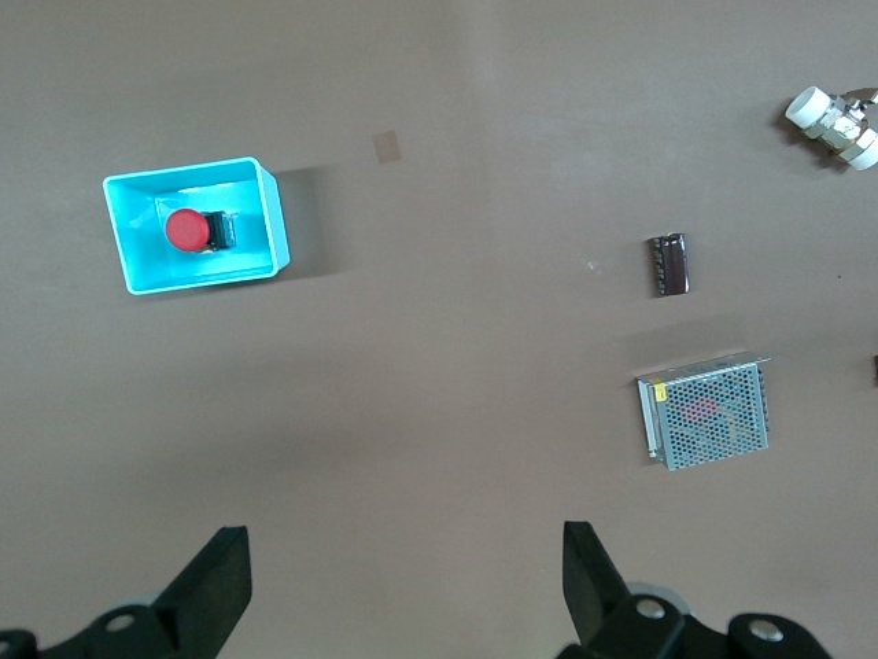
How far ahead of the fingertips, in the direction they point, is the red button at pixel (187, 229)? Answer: 32.3 centimeters
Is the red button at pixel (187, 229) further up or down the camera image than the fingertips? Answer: Up
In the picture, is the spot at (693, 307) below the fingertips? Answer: No
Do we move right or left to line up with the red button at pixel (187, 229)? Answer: Left
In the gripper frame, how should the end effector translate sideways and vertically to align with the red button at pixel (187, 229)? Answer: Left by 22.0 centimeters and up by 12.9 centimeters
